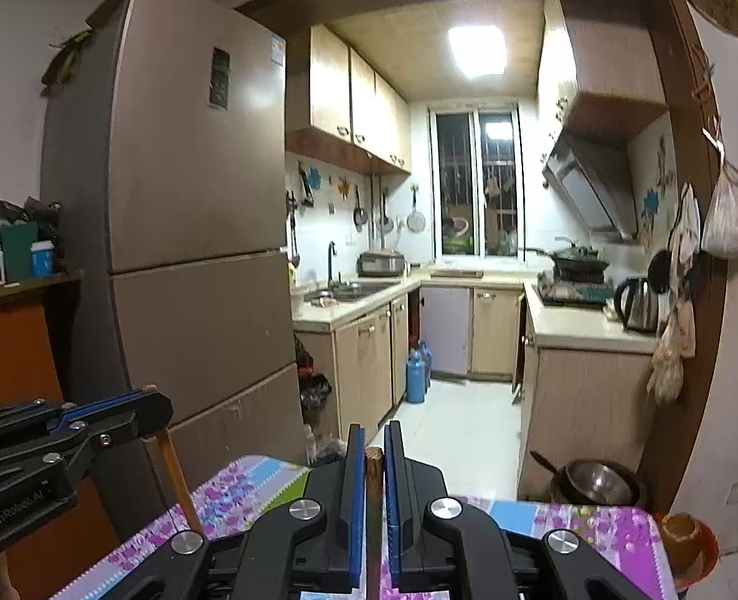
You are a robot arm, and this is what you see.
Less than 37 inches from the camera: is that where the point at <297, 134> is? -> no
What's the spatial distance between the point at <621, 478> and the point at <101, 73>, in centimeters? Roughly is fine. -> 199
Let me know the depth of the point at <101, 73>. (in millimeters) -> 588
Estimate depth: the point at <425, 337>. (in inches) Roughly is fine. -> 115
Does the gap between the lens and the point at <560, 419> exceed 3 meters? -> no
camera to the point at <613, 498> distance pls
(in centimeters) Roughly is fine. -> 103
